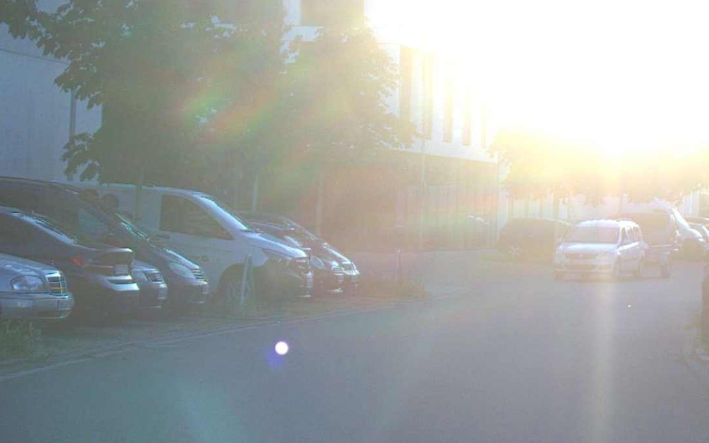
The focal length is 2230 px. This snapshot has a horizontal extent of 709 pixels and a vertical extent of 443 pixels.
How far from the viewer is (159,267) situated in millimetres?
28411

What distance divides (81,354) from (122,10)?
467 inches

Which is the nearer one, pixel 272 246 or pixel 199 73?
pixel 199 73

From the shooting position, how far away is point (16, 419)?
600 inches

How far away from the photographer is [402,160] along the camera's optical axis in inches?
1786

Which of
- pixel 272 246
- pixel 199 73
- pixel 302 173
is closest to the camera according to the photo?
pixel 199 73

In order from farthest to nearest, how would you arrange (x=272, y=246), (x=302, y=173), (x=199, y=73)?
(x=302, y=173)
(x=272, y=246)
(x=199, y=73)

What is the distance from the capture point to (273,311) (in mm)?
32935

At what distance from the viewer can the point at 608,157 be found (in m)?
70.3

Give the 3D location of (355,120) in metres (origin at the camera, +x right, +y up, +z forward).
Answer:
(0.03, 2.01, 44.48)

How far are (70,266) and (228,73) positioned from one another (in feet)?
31.0

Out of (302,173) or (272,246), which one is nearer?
(272,246)

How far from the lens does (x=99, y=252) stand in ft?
83.6

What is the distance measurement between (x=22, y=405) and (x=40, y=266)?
695 cm

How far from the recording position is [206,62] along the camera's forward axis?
32493 mm

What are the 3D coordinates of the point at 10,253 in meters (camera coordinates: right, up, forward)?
(-3.66, -0.33, 23.84)

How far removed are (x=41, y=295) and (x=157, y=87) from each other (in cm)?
933

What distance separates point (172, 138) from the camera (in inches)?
1281

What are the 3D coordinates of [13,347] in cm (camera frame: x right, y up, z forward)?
(-315, -115, 2077)

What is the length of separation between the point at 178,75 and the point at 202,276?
10.9 ft

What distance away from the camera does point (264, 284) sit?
115 ft

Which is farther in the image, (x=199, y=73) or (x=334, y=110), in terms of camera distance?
(x=334, y=110)

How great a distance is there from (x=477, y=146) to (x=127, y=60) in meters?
44.9
